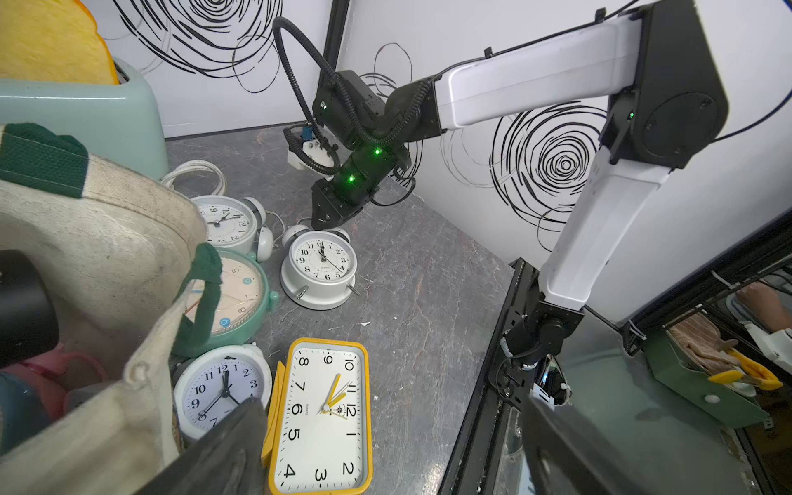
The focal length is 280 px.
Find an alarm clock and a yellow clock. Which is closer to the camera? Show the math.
Alarm clock: pixel (320, 262), depth ≈ 42.2 cm
Yellow clock: pixel (317, 444), depth ≈ 28.2 cm
Compare the depths: 28.2 < 42.2
Closer to the camera: yellow clock
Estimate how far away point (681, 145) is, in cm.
25.0
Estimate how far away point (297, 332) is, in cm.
38.2
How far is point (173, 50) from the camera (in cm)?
51.0
